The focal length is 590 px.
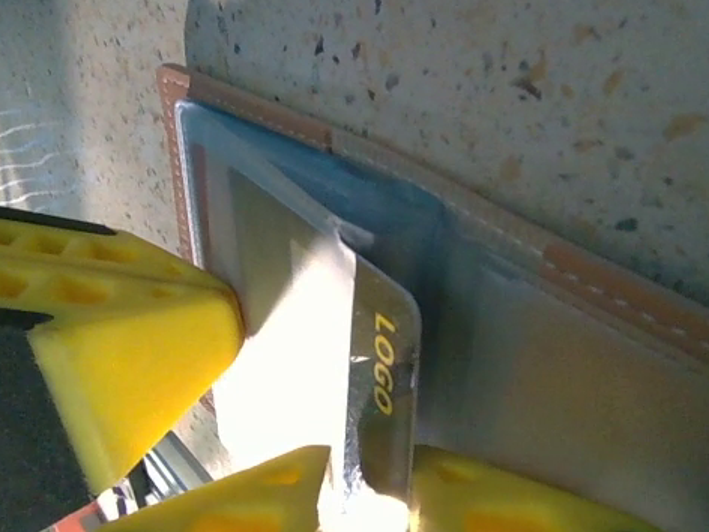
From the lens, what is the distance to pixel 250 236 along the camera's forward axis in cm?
11.6

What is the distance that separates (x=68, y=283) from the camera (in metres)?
0.110

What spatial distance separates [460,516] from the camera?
68 millimetres

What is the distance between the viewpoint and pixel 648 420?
68 mm

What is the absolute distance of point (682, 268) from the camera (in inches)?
2.44

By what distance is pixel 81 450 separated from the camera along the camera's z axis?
0.334 ft

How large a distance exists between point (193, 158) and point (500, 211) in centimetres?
7.4

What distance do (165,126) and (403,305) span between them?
9.7cm

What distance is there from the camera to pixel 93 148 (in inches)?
8.12

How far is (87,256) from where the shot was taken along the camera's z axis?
0.124 m

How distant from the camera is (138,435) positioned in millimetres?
109

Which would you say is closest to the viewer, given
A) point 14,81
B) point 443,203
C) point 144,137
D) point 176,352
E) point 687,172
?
point 687,172

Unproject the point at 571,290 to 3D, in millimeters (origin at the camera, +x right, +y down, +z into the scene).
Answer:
(26, 3, 70)

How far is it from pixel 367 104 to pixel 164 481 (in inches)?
11.32

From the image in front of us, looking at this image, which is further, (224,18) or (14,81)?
(14,81)

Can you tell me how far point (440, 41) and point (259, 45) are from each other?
0.044 meters

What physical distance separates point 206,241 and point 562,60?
0.091m

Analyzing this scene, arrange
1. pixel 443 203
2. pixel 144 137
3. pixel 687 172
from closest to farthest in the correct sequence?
pixel 687 172 → pixel 443 203 → pixel 144 137

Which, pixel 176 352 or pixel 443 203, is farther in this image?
pixel 176 352

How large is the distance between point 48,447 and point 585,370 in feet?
0.285

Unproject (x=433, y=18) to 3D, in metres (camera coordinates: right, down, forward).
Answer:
(0.010, -0.032, 0.075)

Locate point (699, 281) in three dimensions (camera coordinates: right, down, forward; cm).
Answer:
(3.6, 0.2, 6.1)

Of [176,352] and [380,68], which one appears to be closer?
[380,68]
